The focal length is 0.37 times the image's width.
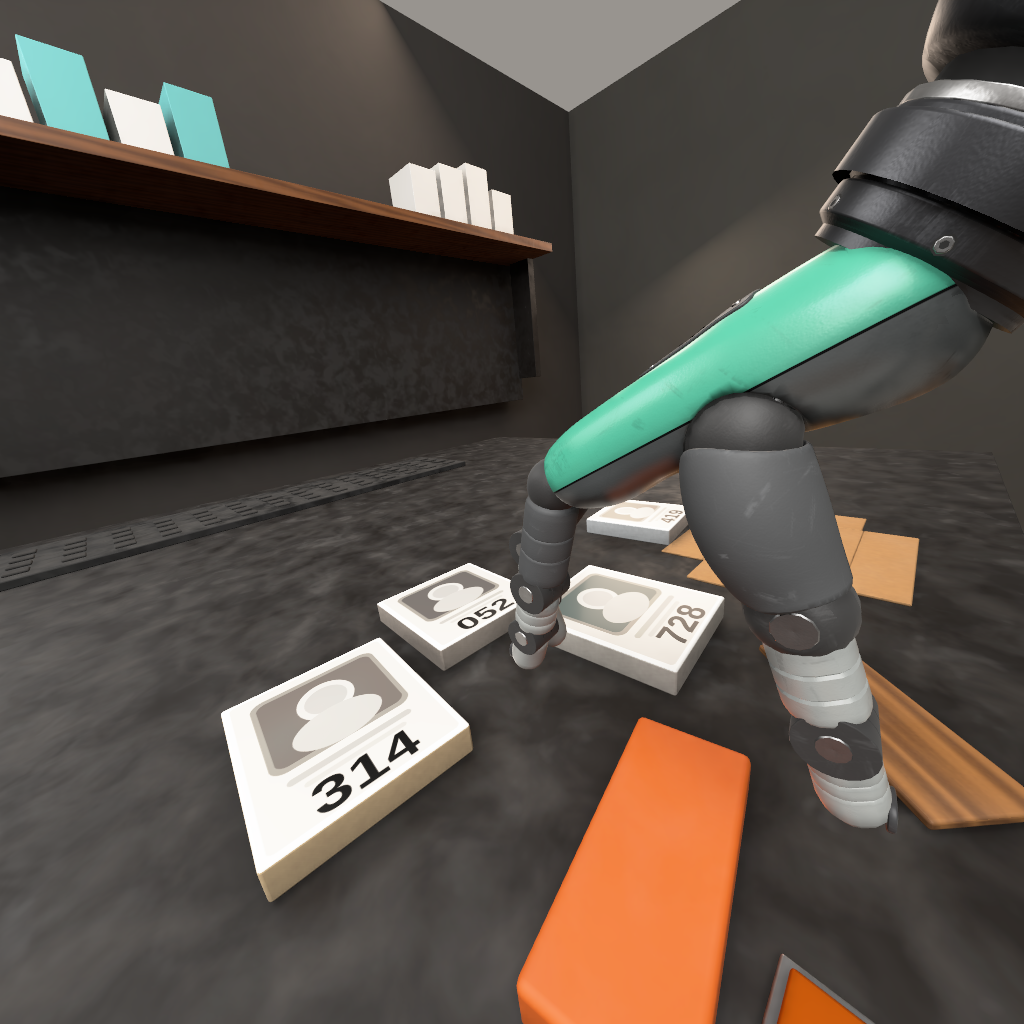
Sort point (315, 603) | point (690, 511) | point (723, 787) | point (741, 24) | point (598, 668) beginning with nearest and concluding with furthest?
point (690, 511), point (723, 787), point (598, 668), point (315, 603), point (741, 24)

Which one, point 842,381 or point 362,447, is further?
point 362,447

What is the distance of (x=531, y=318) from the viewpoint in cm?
202.6

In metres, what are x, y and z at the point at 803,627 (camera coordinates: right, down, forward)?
(0.083, 0.033, 0.117)

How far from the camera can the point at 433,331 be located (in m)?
1.80

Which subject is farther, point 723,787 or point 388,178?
point 388,178

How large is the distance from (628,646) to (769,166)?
95.17 inches

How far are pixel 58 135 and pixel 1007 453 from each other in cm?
293.5

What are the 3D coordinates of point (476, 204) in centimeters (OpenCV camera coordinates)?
(-14.1, -122.0, 163.3)

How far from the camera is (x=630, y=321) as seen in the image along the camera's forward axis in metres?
2.41

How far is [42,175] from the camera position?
926 mm

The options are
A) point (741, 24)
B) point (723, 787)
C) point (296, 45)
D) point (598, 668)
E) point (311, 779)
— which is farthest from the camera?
point (741, 24)

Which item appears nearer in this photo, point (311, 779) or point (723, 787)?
point (723, 787)

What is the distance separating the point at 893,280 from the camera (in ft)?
0.30

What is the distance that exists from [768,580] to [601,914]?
5.88 inches

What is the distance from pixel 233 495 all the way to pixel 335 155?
1.30 m

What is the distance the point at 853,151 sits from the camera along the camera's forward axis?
0.329 feet

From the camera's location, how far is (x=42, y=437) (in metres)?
1.05

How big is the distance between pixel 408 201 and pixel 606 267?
4.486 feet

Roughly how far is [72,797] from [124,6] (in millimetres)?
1917

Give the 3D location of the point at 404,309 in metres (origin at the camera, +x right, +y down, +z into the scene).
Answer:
(-0.443, -0.834, 1.694)

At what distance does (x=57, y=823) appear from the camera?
0.809 feet

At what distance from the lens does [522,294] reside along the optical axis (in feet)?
6.64
